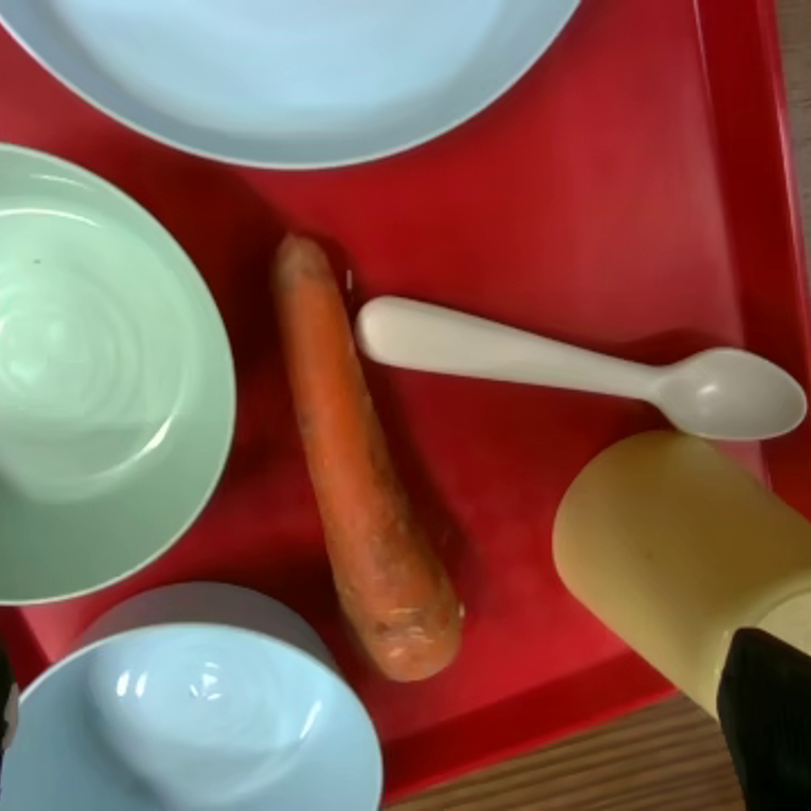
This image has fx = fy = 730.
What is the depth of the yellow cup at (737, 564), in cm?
20.7
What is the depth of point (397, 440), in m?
0.249
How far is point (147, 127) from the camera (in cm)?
19.4
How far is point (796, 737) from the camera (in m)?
0.079
